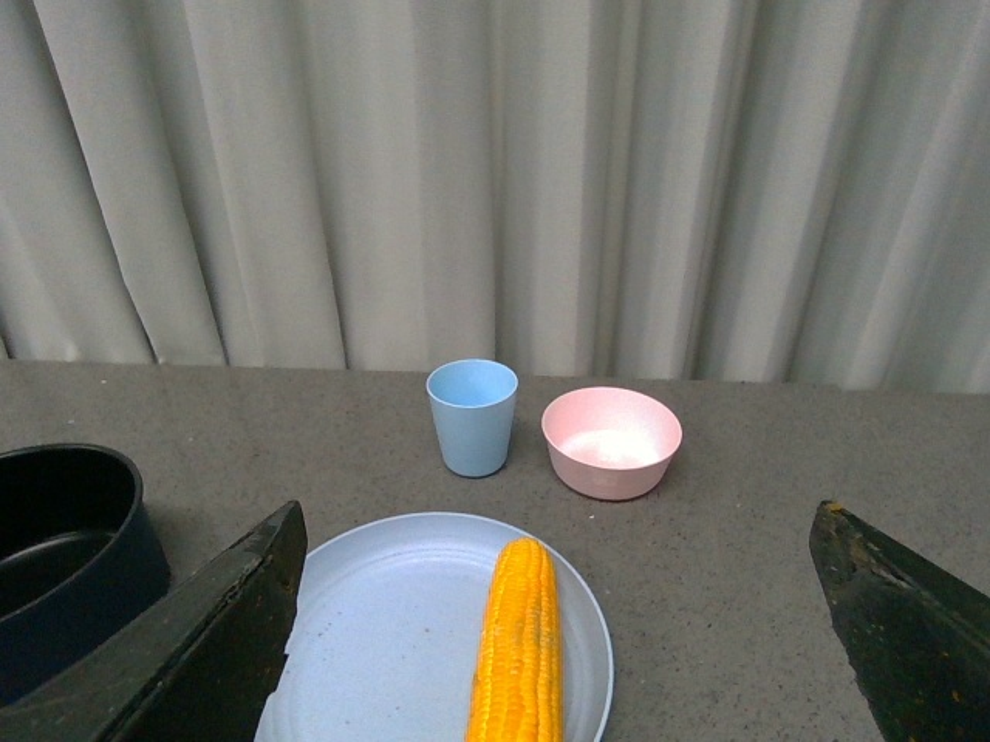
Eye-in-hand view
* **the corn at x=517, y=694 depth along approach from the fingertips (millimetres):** 115
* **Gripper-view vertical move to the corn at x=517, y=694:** down
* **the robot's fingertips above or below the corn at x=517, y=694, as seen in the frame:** above
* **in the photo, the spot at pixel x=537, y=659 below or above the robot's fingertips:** below
